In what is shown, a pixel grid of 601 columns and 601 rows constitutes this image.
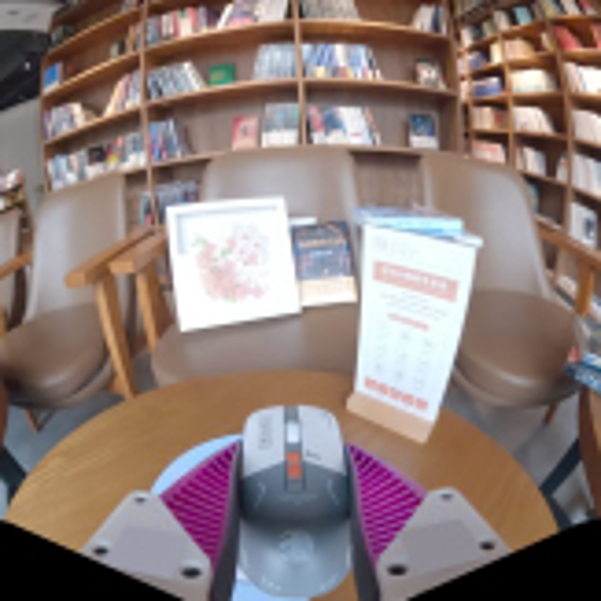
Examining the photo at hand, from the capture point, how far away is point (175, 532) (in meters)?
0.072

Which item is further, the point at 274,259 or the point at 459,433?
the point at 274,259

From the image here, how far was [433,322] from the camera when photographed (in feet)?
0.904

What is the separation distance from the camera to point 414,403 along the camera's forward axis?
321mm

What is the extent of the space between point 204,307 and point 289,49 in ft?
4.761

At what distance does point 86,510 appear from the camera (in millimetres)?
221

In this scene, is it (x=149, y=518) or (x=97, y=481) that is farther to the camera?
(x=97, y=481)

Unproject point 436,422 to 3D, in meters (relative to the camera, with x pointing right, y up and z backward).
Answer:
(0.162, -0.141, -0.338)

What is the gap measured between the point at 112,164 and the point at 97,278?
1.516 m

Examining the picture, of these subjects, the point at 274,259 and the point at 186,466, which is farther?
the point at 274,259

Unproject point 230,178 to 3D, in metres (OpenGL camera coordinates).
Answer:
(-0.201, 0.356, -0.878)

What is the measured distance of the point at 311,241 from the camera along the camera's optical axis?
0.826 meters

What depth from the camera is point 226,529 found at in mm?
79

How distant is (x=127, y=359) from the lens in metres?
0.728

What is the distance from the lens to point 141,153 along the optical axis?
62.41 inches

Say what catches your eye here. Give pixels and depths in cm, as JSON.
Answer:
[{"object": "smaller dark display book", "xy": [326, 259], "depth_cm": 81.6}, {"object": "round wooden table", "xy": [141, 451], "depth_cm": 30.5}, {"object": "tall white upright sign card", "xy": [411, 318], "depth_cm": 29.0}]

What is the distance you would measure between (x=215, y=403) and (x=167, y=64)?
6.703 ft

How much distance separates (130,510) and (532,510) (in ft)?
1.149
